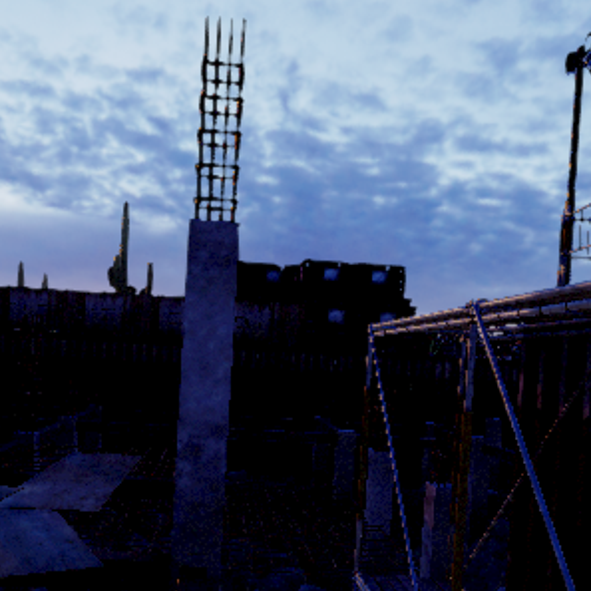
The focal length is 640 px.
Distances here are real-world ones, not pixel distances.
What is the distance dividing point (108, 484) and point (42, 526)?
298cm

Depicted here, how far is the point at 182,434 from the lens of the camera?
7.39 m

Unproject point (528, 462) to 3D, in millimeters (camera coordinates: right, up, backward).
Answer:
(1720, -1273, -4760)

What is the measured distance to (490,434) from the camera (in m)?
33.6

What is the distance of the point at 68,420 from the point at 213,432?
52.2 ft

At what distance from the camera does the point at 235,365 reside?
32.0m

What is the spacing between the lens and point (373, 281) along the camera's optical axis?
126ft

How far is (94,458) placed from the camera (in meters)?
14.0

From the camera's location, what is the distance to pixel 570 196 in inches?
994

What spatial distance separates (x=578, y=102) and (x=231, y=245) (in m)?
22.0

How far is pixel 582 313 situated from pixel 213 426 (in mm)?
4110

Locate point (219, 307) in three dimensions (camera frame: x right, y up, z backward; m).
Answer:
(-0.92, -0.19, -7.61)

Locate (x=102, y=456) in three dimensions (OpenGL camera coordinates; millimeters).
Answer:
(-4567, -3841, -14331)

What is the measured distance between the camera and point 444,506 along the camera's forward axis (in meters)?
12.7

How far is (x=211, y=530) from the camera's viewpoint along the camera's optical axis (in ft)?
24.0

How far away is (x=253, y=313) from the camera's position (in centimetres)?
3479
